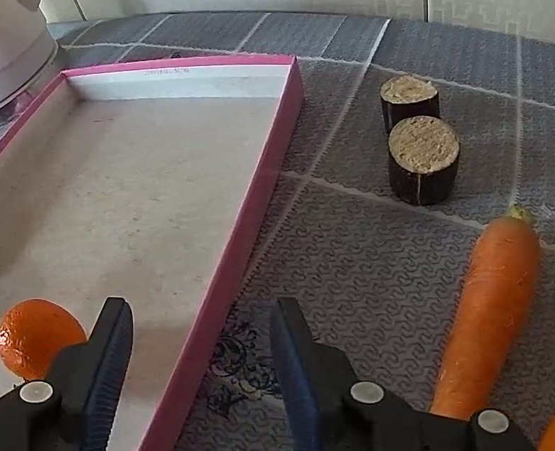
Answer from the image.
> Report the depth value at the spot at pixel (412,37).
approximately 28.4 cm
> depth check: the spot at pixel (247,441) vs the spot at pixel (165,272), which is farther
the spot at pixel (165,272)
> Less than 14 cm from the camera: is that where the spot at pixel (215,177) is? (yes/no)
no
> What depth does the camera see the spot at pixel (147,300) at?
approximately 18.9 cm
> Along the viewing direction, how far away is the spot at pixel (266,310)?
approximately 18.0 cm
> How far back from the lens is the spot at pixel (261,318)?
approximately 17.8 cm
